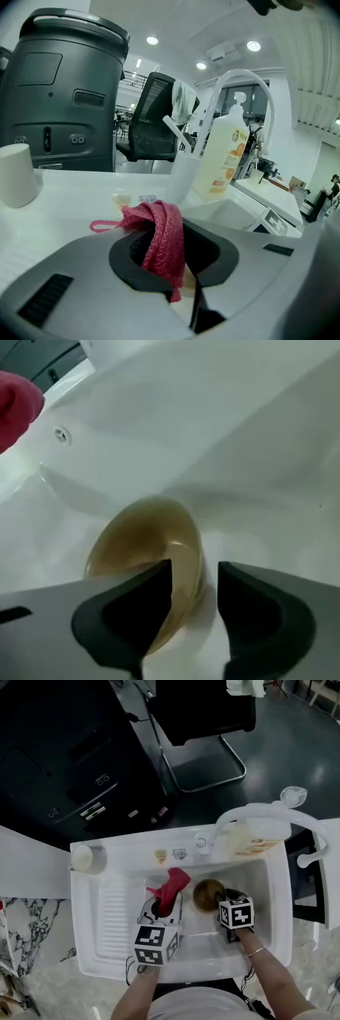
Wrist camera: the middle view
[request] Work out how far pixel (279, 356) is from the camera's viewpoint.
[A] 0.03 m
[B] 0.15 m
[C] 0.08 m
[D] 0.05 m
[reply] D
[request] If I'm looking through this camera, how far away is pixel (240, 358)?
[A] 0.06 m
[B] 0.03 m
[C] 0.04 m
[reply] A
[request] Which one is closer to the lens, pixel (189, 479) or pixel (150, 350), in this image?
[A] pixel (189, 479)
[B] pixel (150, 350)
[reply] B
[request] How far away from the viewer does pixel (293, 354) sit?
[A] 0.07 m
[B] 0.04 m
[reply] B
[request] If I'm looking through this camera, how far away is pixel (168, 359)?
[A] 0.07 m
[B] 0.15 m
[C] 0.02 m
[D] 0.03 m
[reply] A
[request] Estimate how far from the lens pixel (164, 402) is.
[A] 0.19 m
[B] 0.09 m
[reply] B
